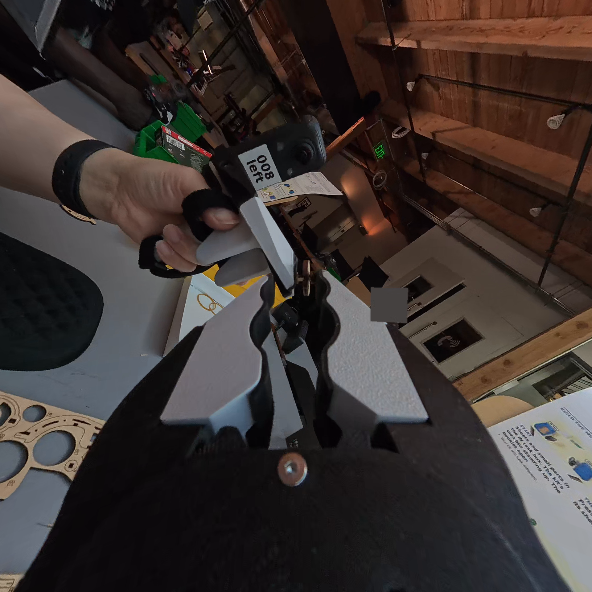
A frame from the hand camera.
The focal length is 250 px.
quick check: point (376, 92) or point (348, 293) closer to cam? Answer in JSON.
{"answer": "point (348, 293)"}
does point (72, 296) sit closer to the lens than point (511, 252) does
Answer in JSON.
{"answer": true}
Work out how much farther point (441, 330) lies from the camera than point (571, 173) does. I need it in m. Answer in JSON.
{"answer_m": 1.81}
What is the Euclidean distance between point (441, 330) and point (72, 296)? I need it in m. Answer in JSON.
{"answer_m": 5.00}
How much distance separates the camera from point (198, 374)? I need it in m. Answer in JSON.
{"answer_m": 0.07}
